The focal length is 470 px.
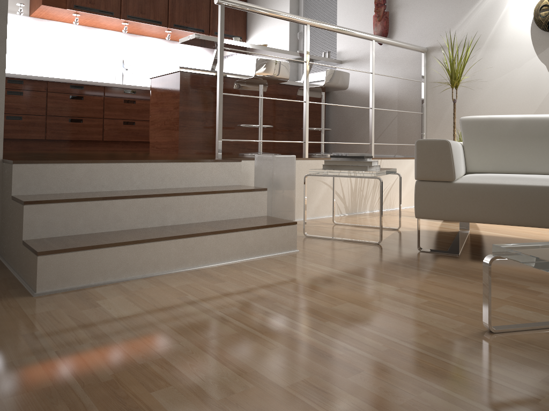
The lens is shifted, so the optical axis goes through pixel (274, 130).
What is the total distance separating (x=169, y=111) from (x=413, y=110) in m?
2.33

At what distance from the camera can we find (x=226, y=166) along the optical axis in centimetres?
271

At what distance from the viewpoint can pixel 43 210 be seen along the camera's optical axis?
1.87 meters

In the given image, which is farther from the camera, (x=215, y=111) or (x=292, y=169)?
(x=215, y=111)

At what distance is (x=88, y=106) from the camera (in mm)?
5367

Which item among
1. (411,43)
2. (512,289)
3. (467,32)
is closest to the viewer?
(512,289)

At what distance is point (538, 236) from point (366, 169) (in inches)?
47.1

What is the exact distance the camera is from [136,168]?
238 centimetres

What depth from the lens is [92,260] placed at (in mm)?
1745

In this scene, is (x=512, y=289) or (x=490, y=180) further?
(x=490, y=180)

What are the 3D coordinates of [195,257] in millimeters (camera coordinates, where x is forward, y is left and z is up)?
(2013, 339, -544)

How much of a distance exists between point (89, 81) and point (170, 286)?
414 cm

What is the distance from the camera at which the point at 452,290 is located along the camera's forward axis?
176 centimetres

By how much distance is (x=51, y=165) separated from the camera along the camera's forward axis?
6.97ft

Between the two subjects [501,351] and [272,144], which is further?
[272,144]

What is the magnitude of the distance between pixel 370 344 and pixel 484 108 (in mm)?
3233

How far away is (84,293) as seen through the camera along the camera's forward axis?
65.2 inches

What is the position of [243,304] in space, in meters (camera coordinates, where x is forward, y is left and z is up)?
(1.57, 0.10, -0.58)

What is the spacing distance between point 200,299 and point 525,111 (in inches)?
125

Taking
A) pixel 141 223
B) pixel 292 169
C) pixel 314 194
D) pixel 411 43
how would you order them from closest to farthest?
pixel 141 223 → pixel 292 169 → pixel 314 194 → pixel 411 43

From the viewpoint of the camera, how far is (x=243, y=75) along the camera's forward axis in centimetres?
465

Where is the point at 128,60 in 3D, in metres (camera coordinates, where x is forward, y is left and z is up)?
(6.10, 1.89, 0.91)

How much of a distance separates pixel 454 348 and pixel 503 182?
1.13 metres
